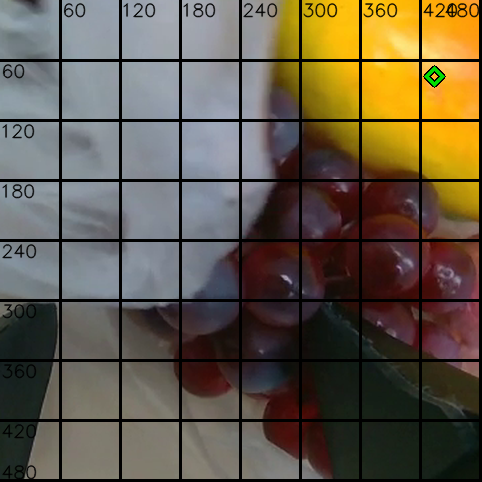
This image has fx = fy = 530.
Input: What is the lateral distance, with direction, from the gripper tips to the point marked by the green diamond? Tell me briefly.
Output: 6.9 centimeters to the right, roughly.
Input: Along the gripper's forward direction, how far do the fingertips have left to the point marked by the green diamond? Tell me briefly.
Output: Looks like 4.3 centimeters.
